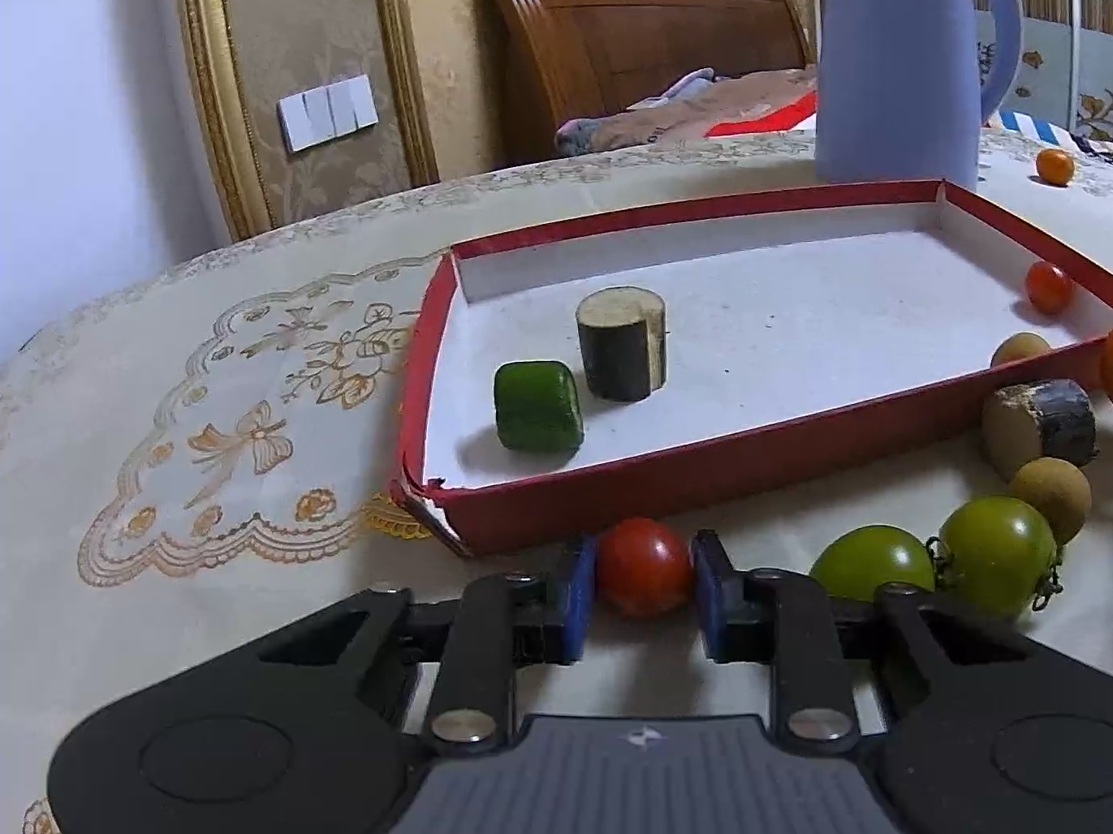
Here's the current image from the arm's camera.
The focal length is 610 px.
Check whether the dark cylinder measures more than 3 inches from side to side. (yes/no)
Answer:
no
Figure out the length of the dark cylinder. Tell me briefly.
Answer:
2 inches end to end.
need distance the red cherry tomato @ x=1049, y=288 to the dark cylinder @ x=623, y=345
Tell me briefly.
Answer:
Roughly 9 inches.
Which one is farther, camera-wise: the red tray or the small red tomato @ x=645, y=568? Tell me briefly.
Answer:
The red tray.
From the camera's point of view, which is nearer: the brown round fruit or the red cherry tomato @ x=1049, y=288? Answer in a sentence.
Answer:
The closer one is the brown round fruit.
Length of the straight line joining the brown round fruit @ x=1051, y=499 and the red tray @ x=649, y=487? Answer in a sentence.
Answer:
I'd say 5 inches.
